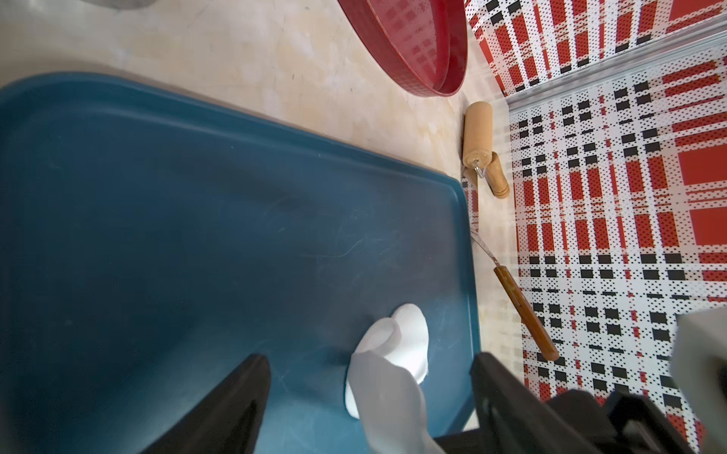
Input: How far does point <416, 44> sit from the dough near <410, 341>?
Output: Approximately 0.31 metres.
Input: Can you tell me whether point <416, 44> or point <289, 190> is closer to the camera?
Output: The closer one is point <289, 190>.
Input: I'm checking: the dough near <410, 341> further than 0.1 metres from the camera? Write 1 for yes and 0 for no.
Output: 1
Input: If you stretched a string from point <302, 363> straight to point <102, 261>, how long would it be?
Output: Close to 0.10 metres.
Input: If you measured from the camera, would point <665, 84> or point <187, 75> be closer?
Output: Pretty sure it's point <187, 75>.
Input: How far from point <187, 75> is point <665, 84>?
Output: Approximately 0.88 metres.
